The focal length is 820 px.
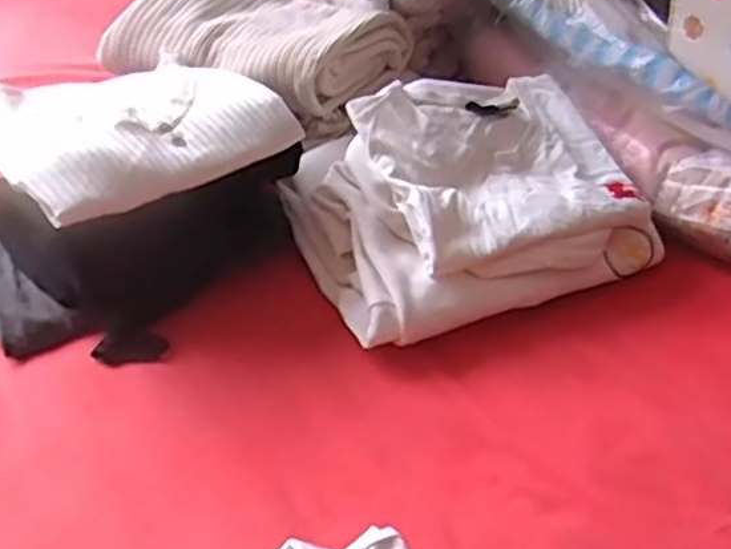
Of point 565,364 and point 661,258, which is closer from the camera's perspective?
point 565,364

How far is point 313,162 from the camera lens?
81.5cm

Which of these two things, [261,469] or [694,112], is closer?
[261,469]

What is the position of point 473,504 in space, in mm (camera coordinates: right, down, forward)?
(81, 167, 609)

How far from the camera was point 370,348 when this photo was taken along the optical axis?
0.696 m

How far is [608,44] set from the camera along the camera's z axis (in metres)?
0.796

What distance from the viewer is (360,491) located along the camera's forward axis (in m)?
0.621

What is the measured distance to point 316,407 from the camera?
672 millimetres

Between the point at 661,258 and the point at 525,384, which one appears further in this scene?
the point at 661,258

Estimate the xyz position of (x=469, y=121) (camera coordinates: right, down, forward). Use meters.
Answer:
(0.102, -0.149, 0.778)

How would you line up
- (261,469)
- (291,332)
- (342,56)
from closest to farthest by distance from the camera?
(261,469)
(291,332)
(342,56)

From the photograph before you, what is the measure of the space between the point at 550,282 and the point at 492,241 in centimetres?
6.8

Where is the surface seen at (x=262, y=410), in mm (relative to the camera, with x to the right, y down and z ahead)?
(-78, 106, 673)

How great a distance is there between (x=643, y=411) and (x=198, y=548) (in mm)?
357

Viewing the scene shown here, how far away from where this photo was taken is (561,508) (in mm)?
606

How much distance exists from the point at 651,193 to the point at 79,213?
0.538 m

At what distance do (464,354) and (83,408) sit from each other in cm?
30.7

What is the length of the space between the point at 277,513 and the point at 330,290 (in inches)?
8.75

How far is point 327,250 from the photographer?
780 mm

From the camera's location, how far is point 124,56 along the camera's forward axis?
3.070 ft

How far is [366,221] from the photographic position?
2.433ft

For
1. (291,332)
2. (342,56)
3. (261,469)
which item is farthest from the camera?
(342,56)

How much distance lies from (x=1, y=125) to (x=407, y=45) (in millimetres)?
440
